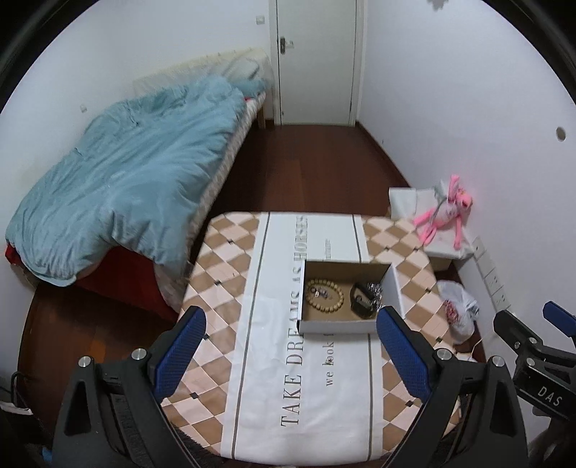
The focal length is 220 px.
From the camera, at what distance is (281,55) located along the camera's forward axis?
5.312ft

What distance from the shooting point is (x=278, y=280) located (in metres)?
0.46

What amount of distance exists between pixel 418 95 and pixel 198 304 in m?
1.55

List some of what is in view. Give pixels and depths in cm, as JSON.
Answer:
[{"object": "open cardboard box", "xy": [338, 325], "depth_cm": 34.0}, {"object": "white lettered runner", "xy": [273, 360], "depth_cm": 35.3}]

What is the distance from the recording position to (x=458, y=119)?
2.284ft

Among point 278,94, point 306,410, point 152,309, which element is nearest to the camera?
point 306,410

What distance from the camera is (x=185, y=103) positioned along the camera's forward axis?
1329mm

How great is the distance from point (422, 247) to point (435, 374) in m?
0.54

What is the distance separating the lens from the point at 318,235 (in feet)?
1.78

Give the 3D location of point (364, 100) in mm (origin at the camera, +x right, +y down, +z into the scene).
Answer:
(797, -1529, 1874)

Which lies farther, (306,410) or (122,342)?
(122,342)

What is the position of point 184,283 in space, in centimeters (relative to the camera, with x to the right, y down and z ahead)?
(-27.8, 10.1, 53.7)

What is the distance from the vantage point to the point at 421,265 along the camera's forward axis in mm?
474

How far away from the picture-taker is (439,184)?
0.94 m

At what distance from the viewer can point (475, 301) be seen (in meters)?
0.64

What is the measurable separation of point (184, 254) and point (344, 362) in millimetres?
437

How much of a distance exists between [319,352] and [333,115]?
250.1 centimetres

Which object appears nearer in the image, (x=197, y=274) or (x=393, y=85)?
(x=197, y=274)
